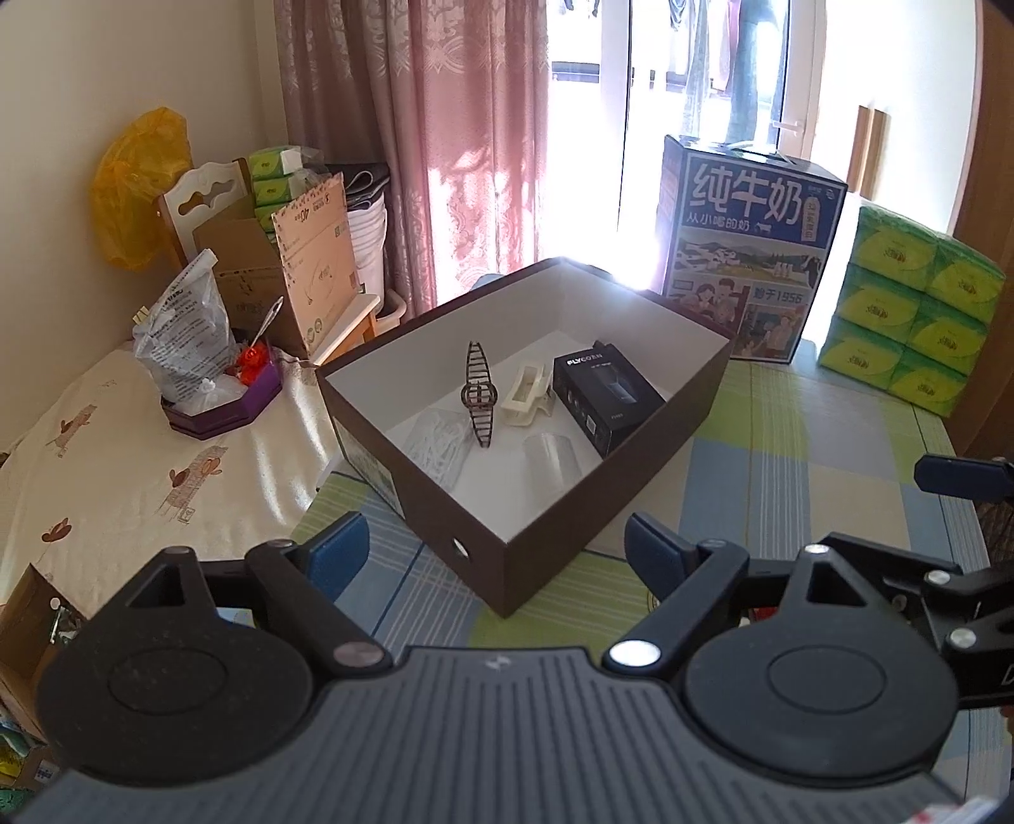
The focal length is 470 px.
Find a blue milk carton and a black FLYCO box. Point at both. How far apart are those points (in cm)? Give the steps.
Blue milk carton: at (748, 248), depth ≈ 50.2 cm
Black FLYCO box: at (606, 397), depth ≈ 49.2 cm
Gap in the image plane ≈ 26.8 cm
Depth gap = 50.2 − 49.2 = 1.0 cm
Straight-line distance = √(gap in the image plane² + depth gap²) = √(26.8² + 1.0²) = 26.8 cm
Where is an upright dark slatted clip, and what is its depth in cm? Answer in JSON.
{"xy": [479, 400], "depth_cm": 53.7}
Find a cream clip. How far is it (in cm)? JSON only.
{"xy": [526, 406], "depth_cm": 51.2}
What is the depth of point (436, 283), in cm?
176.1
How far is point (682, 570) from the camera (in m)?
0.095
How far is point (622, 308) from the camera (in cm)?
55.8
